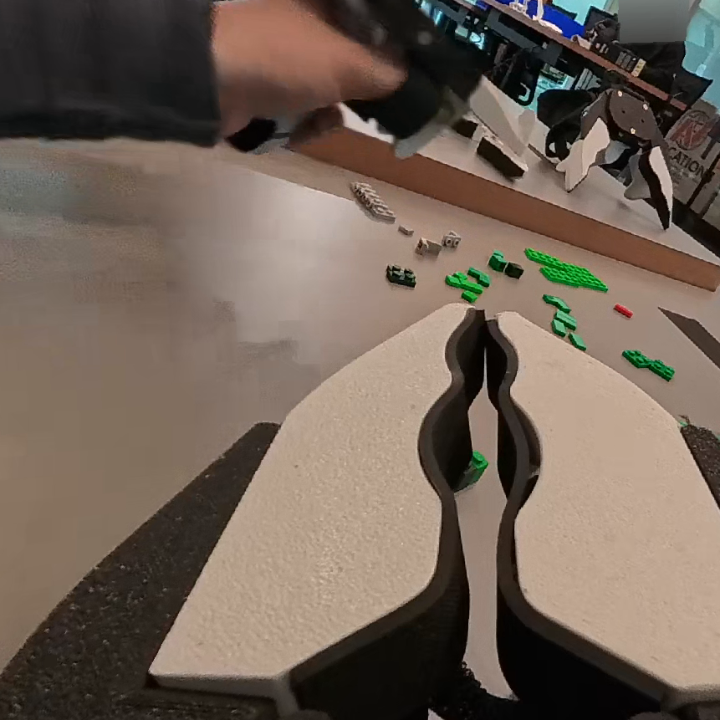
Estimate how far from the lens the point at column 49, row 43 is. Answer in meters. 0.262 m.
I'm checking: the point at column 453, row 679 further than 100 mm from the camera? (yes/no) Yes.
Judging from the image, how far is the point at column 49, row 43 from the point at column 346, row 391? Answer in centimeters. 22.1 cm.
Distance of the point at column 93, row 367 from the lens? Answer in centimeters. 24.3 cm.
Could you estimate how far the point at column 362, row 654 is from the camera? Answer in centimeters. 6.6 cm.
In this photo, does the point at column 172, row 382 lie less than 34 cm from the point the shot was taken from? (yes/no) Yes.
